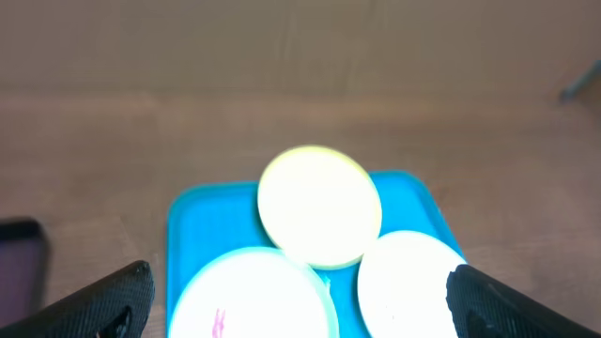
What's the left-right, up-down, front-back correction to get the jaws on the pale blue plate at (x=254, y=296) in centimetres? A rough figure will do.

6 centimetres to the left, then 23 centimetres down, then 20 centimetres forward

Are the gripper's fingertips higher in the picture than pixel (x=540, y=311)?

yes

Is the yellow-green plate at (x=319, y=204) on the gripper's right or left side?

right

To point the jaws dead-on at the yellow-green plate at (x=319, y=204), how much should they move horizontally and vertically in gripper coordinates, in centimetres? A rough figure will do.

3 centimetres to the right, then 18 centimetres down

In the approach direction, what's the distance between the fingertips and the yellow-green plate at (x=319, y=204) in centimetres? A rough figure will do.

approximately 33 centimetres

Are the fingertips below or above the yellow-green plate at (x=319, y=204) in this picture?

below

